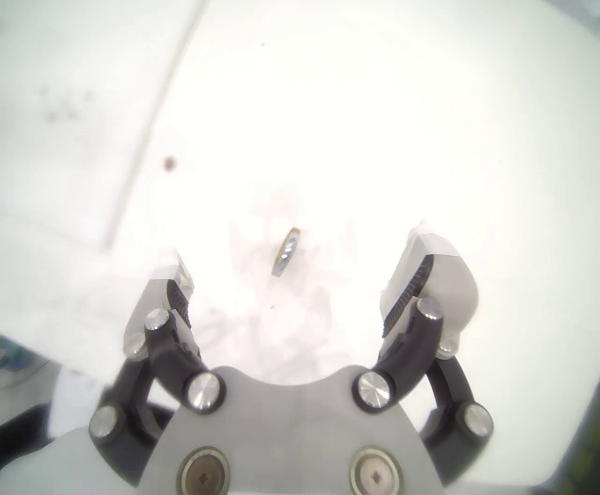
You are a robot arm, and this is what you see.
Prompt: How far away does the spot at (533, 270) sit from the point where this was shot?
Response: Approximately 9.2 in

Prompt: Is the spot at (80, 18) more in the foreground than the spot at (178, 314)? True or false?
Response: False

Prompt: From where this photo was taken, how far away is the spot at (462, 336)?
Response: Approximately 9.2 in

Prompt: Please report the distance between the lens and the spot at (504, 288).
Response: Approximately 9.2 in

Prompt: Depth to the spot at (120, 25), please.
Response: Approximately 8.3 in

